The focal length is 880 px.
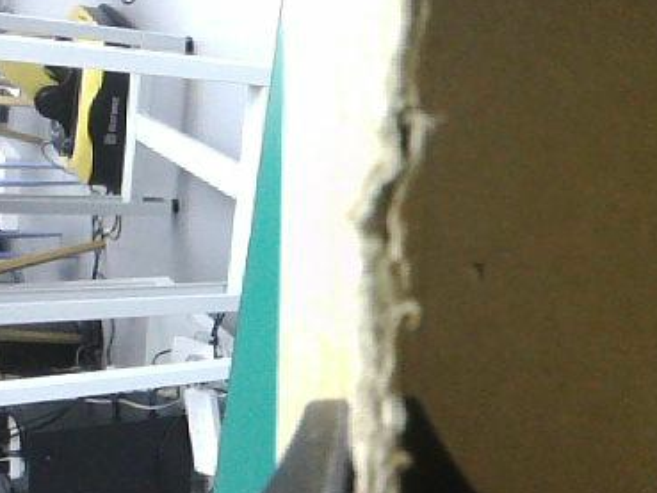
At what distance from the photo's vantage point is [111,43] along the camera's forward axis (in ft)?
10.01

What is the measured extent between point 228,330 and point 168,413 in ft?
0.95

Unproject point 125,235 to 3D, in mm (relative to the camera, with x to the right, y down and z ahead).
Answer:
(-841, -45, 3685)

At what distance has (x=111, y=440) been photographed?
7.710ft

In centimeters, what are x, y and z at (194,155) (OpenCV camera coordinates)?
(-41.0, -28.0, 271.7)

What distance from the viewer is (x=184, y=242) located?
3.14 metres

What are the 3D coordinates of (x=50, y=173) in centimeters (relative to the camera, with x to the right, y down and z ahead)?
(-117.9, -31.2, 379.2)

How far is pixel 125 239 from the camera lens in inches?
145.22

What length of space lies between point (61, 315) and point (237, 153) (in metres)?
0.89

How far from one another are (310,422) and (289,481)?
15mm

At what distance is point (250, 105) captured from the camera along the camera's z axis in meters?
2.33

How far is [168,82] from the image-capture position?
10.910ft

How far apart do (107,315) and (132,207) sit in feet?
4.40

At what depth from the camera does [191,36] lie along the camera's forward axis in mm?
3168

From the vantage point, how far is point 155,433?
2.41 m

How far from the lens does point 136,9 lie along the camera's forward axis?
370.7 centimetres
